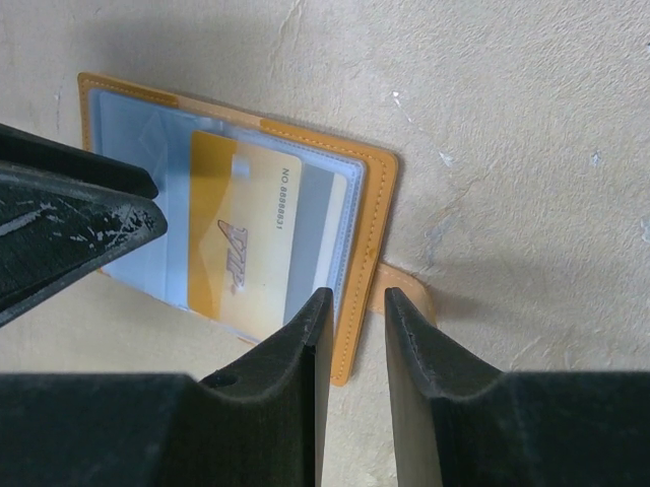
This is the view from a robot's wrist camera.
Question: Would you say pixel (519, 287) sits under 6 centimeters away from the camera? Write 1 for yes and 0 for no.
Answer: 0

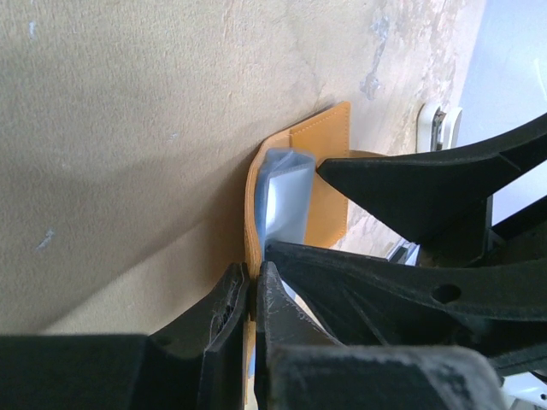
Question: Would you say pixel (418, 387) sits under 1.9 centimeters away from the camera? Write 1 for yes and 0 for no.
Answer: 0

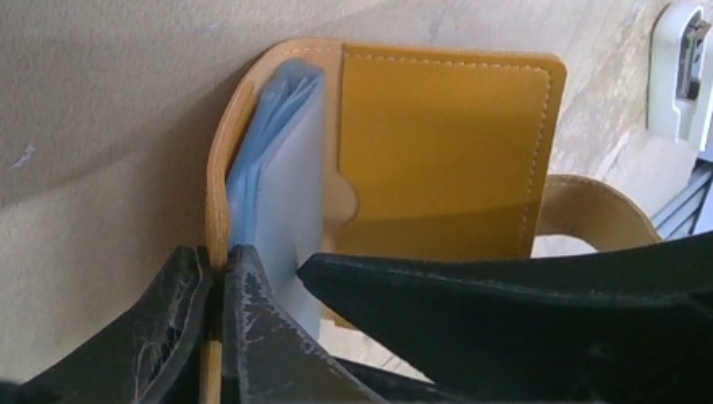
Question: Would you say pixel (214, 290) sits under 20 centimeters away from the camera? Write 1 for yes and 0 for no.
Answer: 1

